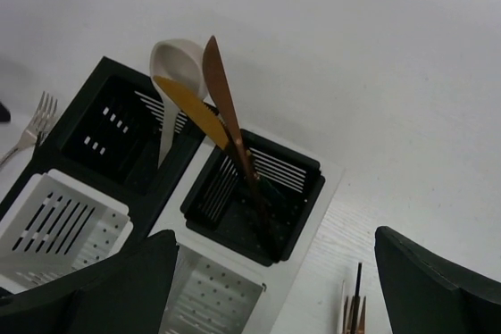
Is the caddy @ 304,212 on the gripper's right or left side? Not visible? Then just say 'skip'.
right
